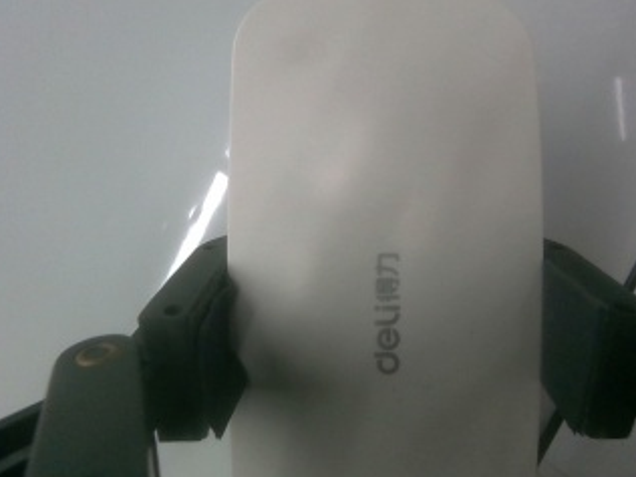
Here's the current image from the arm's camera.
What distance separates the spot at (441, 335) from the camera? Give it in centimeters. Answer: Around 7.9 centimeters.
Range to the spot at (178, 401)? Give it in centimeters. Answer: Depth: 7.1 centimeters.
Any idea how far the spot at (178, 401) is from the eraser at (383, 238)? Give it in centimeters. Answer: It comes to 4.4 centimeters.
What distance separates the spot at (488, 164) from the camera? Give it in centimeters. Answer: Looks like 8.0 centimeters.
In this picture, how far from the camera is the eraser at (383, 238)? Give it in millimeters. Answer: Approximately 80 millimeters.
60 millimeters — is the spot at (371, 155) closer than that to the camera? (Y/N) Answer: N.
